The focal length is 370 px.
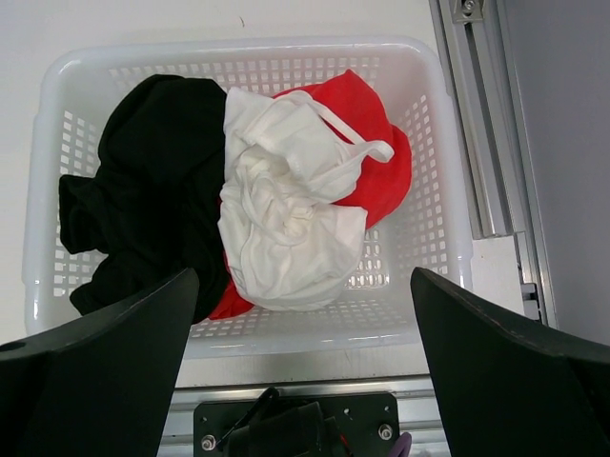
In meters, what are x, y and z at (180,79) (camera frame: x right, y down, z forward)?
(-0.099, -0.122, 0.293)

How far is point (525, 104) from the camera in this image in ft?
1.398

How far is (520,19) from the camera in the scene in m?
0.432

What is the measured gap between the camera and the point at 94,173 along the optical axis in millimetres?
356

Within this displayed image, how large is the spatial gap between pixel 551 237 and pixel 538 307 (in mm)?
79

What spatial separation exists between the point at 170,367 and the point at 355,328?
0.190 meters

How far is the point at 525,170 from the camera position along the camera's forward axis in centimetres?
41.3

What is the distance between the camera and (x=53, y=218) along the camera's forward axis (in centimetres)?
29.8

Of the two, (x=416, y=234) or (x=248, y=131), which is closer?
(x=248, y=131)

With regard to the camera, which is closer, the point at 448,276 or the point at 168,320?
the point at 168,320

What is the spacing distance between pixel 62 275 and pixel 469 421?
32.5cm

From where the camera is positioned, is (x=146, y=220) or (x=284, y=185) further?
(x=284, y=185)

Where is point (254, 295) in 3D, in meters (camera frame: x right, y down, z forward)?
(-0.040, 0.048, 0.287)

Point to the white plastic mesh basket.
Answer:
(238, 47)

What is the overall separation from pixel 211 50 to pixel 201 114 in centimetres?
8.2

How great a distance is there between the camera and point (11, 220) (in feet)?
1.299

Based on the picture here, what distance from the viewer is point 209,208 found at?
0.294 meters

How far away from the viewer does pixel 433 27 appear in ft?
1.488
